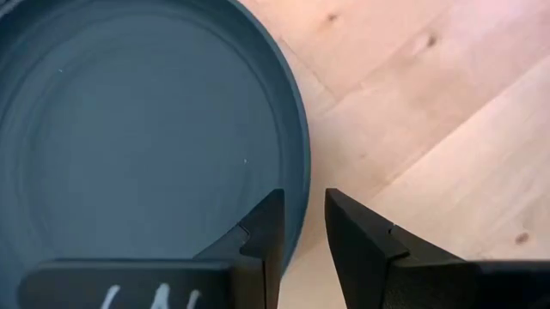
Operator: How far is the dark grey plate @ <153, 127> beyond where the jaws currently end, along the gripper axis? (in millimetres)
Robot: Approximately 54 millimetres.
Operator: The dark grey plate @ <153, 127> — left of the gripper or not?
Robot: yes
